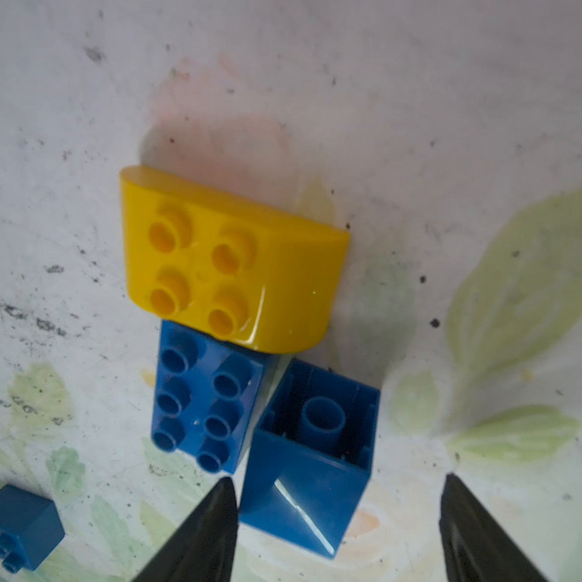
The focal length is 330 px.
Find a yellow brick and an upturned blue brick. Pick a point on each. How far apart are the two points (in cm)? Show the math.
Yellow brick: pixel (235, 257), depth ≈ 7.8 cm
Upturned blue brick: pixel (310, 453), depth ≈ 8.4 cm
Difference across the image ≈ 5.0 cm
Depth difference = 8.4 − 7.8 = 0.6 cm
Distance = √(difference across the image² + depth difference²) = √(5.0² + 0.6²) = 5.0 cm
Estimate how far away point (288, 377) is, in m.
0.097
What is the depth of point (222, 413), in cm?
9.6
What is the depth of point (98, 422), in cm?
15.0
